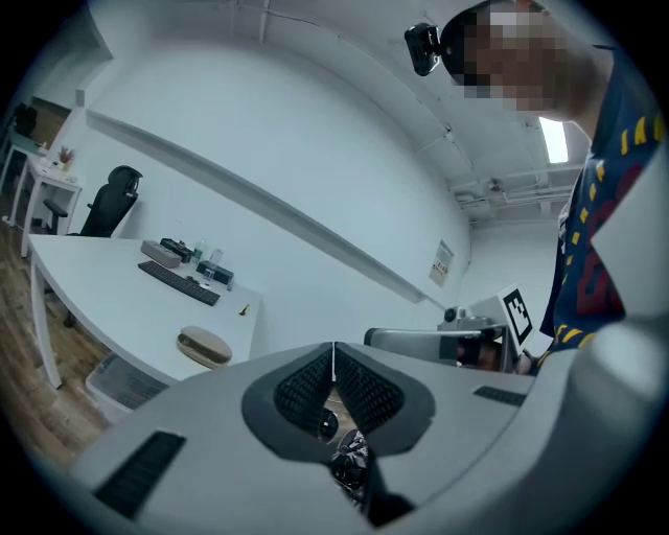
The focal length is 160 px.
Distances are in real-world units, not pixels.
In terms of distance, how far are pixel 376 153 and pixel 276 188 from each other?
1.044 m

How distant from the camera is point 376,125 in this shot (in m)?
1.300

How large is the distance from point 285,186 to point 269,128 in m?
0.537

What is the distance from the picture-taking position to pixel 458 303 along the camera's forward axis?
203.9cm

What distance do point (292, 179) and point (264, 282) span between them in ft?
2.748

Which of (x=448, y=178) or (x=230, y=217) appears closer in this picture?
(x=230, y=217)

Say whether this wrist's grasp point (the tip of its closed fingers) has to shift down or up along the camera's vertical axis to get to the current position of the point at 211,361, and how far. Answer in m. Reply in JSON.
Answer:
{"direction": "down", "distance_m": 0.207}

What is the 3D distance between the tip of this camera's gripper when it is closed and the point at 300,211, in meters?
1.158

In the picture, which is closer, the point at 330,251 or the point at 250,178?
the point at 250,178

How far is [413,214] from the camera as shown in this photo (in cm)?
156.5

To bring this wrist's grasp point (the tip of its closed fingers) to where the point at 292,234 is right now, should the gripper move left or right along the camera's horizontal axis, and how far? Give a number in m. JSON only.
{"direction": "left", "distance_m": 0.354}

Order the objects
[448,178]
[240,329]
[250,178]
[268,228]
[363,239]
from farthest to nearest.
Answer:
[448,178], [363,239], [268,228], [250,178], [240,329]

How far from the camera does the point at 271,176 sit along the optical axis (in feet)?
3.317

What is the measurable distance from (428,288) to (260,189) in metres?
2.045

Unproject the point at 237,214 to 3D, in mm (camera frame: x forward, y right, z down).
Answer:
(1090, -755, -412)

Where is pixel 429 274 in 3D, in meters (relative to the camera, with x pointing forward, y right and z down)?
(1.757, 1.159, 0.088)

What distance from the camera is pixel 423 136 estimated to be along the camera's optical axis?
54.02 inches

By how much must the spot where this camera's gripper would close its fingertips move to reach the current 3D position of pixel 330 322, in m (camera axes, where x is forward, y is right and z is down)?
(1.347, -0.041, 0.476)

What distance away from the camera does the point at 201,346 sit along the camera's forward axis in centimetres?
32.0

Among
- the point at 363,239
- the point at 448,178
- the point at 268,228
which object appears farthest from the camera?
the point at 448,178

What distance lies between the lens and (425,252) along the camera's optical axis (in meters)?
1.698

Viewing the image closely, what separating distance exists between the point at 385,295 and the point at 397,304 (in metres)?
0.247

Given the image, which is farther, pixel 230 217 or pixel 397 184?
pixel 397 184

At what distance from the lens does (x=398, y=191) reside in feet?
4.793

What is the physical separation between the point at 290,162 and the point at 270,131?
0.327 metres

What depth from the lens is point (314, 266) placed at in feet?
4.433

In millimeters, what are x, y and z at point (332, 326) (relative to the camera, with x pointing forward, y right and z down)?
(1469, -13, 577)
